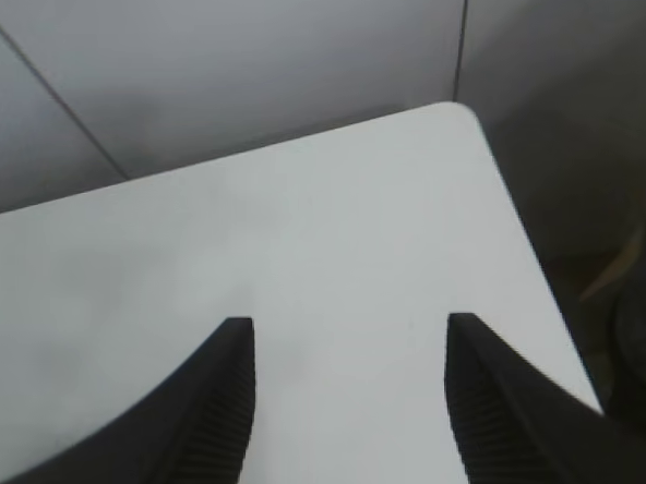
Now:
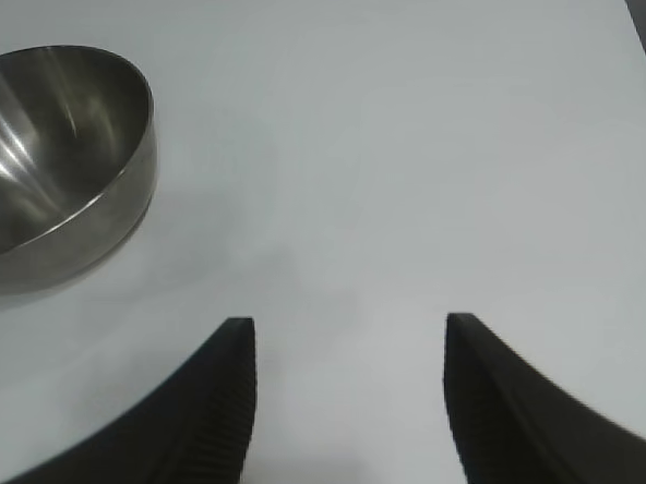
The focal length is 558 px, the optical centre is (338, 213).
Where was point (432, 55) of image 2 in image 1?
[271, 266]
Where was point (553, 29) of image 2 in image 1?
[402, 184]
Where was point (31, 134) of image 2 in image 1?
out of view
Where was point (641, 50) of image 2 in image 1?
[502, 195]
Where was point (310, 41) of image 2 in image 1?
[118, 282]
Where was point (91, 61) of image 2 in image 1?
out of view
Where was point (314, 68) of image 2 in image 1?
[130, 332]
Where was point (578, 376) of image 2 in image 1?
out of view
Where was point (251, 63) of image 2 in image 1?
[47, 346]
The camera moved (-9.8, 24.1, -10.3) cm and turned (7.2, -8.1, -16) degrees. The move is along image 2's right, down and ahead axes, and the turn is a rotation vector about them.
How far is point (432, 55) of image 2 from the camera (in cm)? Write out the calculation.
Match in image 1: (271, 266)
Lens distortion: small
Corrected for the turn = (271, 266) rotated by (-7.2, 8.1, 16) degrees = (327, 326)
Parallax in y = 326 - 55 = 271 px
Pixels from centre = 326 - 213 = 113 px
Depth = (focal length · move down - pixels from centre · move ahead) / parallax = (558 · 24.1 - 113 · (-10.3)) / 271 = (13447.8 - (-1163.9)) / 271 = 14611.7 / 271 = 53.9 cm
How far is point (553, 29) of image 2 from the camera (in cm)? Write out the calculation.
Match in image 1: (402, 184)
Lens distortion: small
Corrected for the turn = (402, 184) rotated by (-7.2, 8.1, 16) degrees = (479, 284)
Parallax in y = 284 - 29 = 255 px
Pixels from centre = 284 - 213 = 71 px
Depth = (focal length · move down - pixels from centre · move ahead) / parallax = (558 · 24.1 - 71 · (-10.3)) / 255 = (13447.8 - (-731.3)) / 255 = 14179.1 / 255 = 55.6 cm
